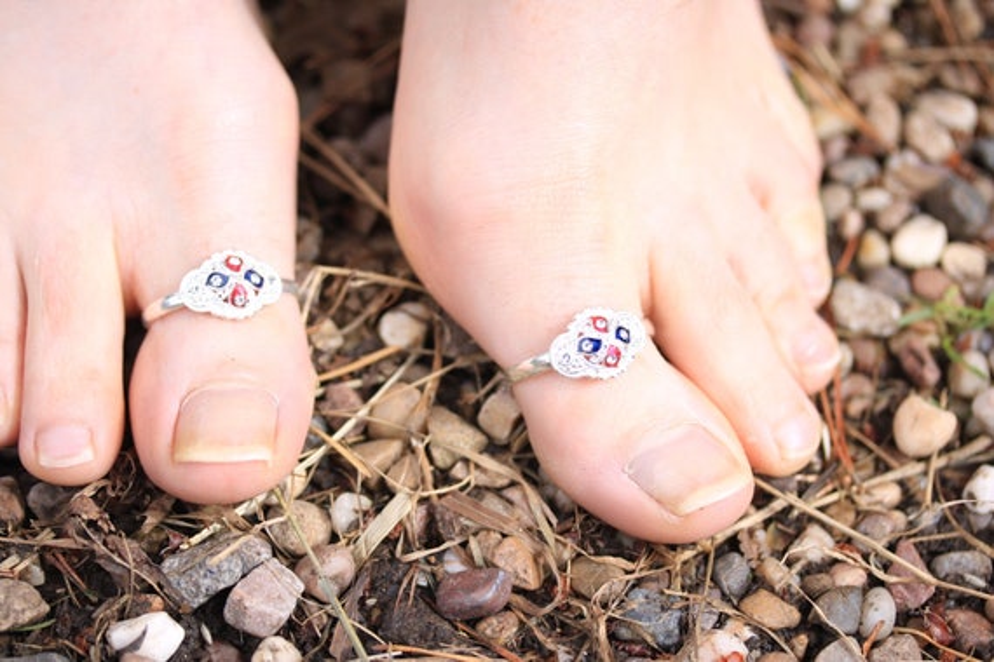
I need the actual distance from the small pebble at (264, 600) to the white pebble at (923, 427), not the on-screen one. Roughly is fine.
~99 mm
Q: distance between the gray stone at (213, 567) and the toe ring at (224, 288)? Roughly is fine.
I'd say 39 mm.
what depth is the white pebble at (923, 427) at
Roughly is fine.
It's about 269 mm away.
